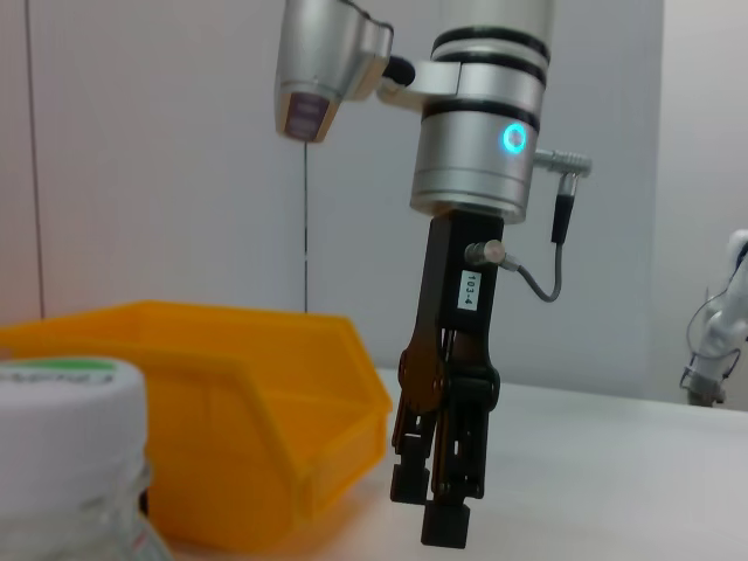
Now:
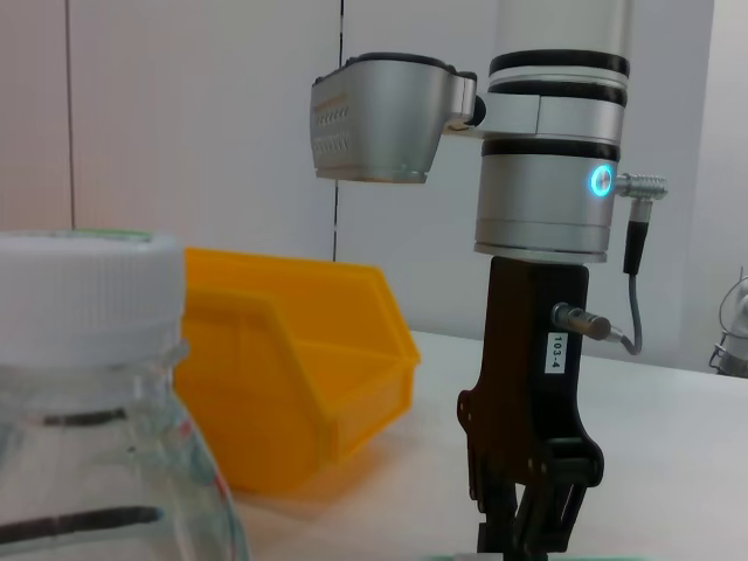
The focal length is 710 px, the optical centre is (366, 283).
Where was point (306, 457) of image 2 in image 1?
[281, 516]
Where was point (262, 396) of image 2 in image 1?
[235, 456]
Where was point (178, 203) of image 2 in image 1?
[147, 256]
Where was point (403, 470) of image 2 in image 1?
[379, 520]
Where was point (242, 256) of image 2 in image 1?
[213, 309]
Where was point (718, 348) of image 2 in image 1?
[687, 369]
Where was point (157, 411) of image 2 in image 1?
[124, 538]
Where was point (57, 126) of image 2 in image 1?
[25, 188]
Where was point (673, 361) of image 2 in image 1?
[641, 392]
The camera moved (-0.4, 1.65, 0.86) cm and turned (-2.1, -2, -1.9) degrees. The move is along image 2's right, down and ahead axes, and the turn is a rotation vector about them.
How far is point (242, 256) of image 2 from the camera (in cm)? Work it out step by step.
Same point in image 1: (213, 309)
Lens distortion: small
With the camera's turn undone = (213, 309) rotated by (2.1, 2, 1.9) degrees = (238, 278)
Shift in y = 278 - 256 = 22 px
Pixels from centre = 278 - 283 = -5 px
Depth = (focal length × move down - pixels from centre × move ahead) / shift = (710 × 1.65 - (-5) × 0.86) / 22 = (1171.5 - (-4.3)) / 22 = 1175.8 / 22 = 53.4 cm
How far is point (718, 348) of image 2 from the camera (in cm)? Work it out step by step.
Same point in image 1: (687, 369)
Lens distortion: small
With the camera's turn undone = (687, 369) rotated by (2.1, 2, 1.9) degrees = (713, 355)
Shift in y = 355 - 348 = 7 px, too small to triangulate
Estimated depth ≈ 191.7 cm
